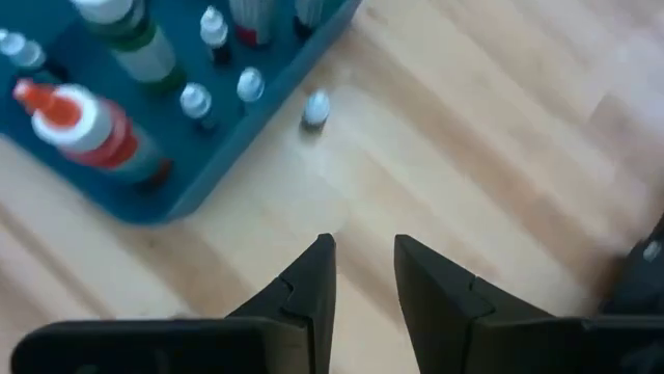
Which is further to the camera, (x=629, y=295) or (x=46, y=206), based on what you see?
(x=629, y=295)

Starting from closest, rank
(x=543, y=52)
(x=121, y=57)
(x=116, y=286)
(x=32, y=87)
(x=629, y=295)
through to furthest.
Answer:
(x=32, y=87) → (x=121, y=57) → (x=116, y=286) → (x=629, y=295) → (x=543, y=52)

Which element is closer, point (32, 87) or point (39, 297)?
point (32, 87)

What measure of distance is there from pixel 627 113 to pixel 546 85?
0.286 ft

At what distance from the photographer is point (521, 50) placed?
1.055 feet

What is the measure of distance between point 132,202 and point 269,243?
0.102 m

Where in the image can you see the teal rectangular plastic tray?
(244,140)

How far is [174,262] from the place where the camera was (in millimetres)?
241

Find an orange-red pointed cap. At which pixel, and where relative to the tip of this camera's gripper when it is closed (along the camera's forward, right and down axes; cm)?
(62, 110), offset (3.6, -12.7, -5.2)

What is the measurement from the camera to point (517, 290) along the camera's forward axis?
27.2 centimetres

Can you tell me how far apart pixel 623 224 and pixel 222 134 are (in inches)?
13.92

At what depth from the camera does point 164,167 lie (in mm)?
239

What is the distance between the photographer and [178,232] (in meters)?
0.245

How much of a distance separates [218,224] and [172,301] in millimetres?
61

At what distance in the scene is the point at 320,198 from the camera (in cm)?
26.5

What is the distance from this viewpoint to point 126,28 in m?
0.185

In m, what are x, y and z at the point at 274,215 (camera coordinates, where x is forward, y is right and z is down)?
(0.258, -0.044, 0.020)

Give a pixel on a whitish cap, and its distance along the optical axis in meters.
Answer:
(315,107), 0.235 meters

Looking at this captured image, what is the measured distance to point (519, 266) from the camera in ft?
0.903

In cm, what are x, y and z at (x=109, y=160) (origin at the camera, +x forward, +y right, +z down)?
(17.6, -11.7, -1.5)
